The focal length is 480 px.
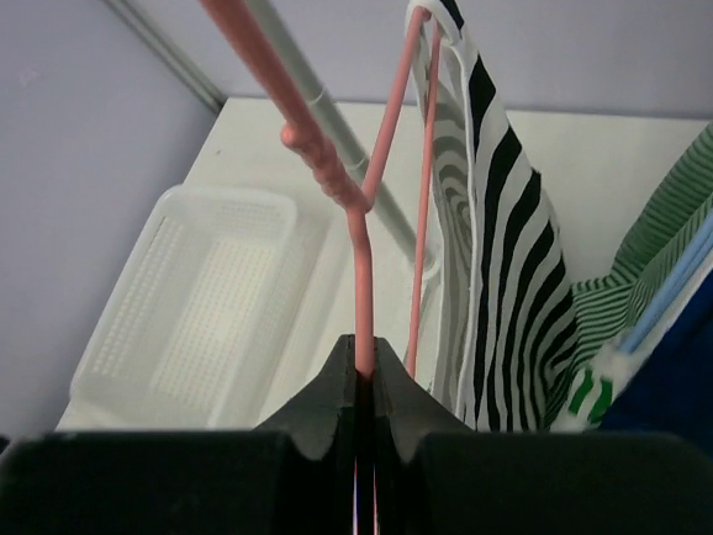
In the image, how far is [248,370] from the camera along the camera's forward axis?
2.076ft

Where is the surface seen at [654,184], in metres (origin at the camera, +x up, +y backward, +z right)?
(0.099, -0.564, 0.355)

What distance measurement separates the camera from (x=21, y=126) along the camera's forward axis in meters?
0.71

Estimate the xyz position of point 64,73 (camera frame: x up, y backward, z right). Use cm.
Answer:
(29.4, -74.7, -44.2)

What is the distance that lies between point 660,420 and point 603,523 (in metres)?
0.45

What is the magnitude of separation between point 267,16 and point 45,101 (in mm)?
612

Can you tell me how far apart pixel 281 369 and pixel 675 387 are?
18.27 inches

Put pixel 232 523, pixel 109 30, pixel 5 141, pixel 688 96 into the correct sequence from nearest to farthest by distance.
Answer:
pixel 232 523 → pixel 688 96 → pixel 5 141 → pixel 109 30

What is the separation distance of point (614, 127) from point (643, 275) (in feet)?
0.82

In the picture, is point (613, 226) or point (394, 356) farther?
point (613, 226)

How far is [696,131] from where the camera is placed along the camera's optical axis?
569 millimetres

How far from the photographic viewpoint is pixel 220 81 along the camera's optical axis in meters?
0.93

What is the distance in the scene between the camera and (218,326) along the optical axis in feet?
2.41

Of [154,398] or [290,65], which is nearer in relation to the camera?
[290,65]

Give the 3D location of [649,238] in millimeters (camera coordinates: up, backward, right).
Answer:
(28, -447, 277)

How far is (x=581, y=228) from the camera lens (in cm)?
57.8

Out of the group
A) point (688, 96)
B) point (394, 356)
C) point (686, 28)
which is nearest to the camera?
point (394, 356)

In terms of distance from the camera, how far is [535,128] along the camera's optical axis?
66.1 cm

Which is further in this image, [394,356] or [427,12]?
[427,12]

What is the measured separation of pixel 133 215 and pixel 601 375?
0.88 metres

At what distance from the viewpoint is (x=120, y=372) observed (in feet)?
2.35

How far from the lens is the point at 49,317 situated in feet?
2.63

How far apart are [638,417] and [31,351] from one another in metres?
0.86
